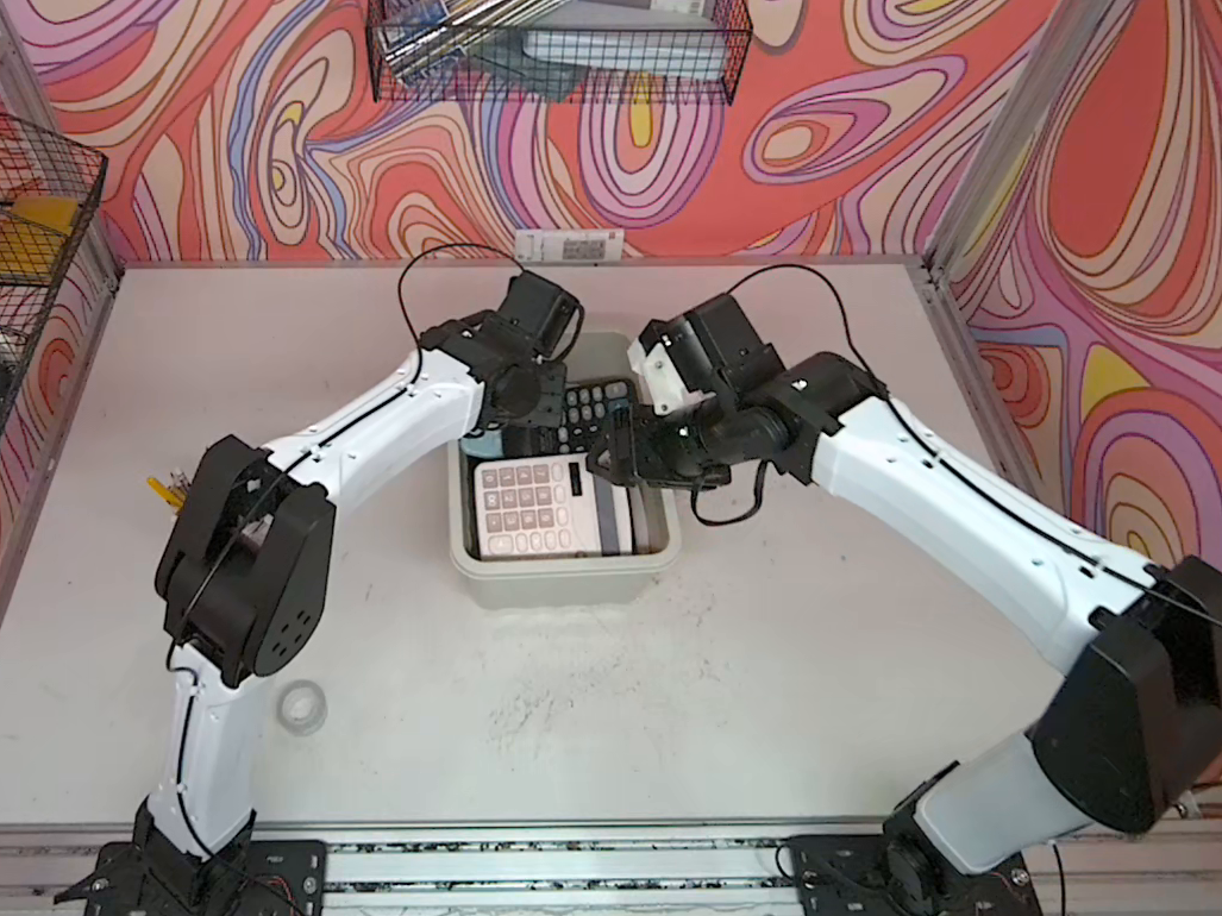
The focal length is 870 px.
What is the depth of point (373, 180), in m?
1.161
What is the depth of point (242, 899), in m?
0.737
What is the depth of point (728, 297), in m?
0.650
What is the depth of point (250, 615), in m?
0.520
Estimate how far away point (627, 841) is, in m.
0.779
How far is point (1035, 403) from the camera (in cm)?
106.7
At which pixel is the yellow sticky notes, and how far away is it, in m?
(29, 243), 0.799 m
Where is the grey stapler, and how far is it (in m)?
(651, 38), 0.898 m
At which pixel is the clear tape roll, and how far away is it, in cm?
(300, 704), 84.9 cm
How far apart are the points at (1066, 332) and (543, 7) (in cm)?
71.4
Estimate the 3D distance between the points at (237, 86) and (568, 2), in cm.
44.7
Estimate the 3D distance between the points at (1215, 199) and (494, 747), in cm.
83.5
